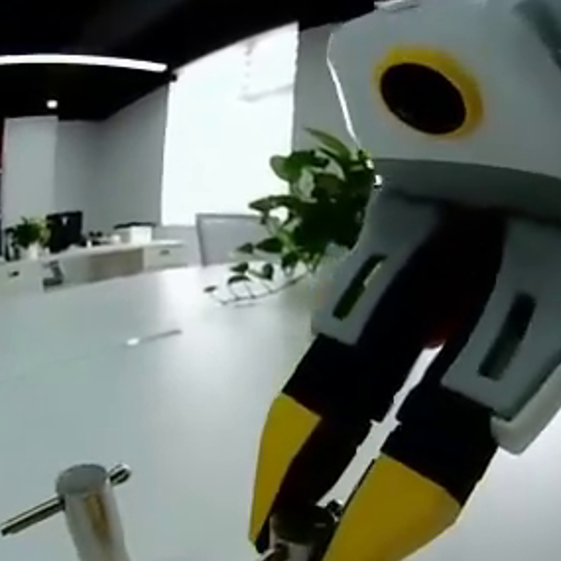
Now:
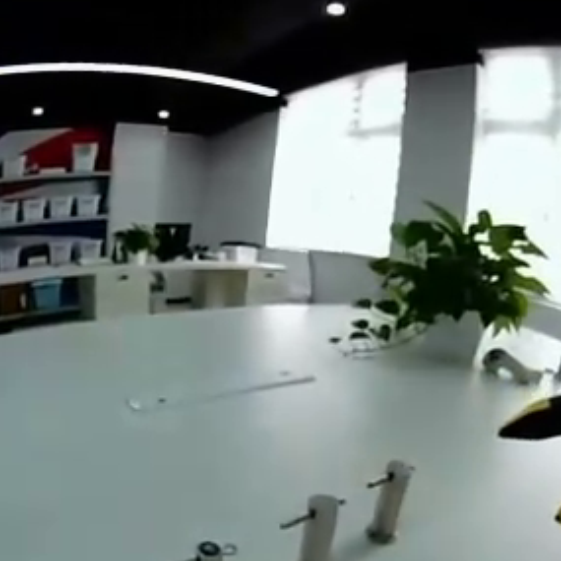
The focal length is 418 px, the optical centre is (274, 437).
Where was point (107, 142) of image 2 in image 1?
out of view
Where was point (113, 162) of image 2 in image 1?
[3, 159]
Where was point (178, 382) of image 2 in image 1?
[20, 359]
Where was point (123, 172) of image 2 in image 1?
[14, 168]
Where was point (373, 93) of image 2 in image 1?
[263, 56]
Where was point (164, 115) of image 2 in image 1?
[53, 104]
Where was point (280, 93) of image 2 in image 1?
[169, 67]
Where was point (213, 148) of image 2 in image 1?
[104, 132]
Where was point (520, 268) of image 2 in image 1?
hidden
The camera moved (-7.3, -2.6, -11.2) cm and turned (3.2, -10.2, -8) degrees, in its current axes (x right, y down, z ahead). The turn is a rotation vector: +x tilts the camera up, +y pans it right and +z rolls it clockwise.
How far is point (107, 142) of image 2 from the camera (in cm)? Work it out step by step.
Same point in image 1: out of view, so can't triangulate
Depth ≈ 410.9 cm
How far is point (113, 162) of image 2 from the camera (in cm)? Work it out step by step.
Same point in image 1: (3, 159)
Lens distortion: too large to triangulate
Depth ≈ 424.9 cm
